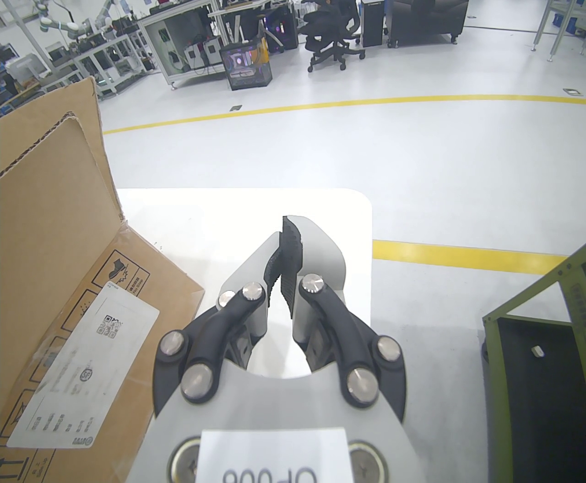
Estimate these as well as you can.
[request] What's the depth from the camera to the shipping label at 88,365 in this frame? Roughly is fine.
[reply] Roughly 7 in.
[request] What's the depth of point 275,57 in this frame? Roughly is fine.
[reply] Roughly 123 in.
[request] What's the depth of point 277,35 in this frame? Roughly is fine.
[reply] Roughly 121 in.
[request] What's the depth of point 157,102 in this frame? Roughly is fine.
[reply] Roughly 116 in.
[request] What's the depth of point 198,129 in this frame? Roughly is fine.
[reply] Roughly 83 in.
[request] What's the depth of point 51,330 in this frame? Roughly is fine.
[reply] Roughly 6 in.
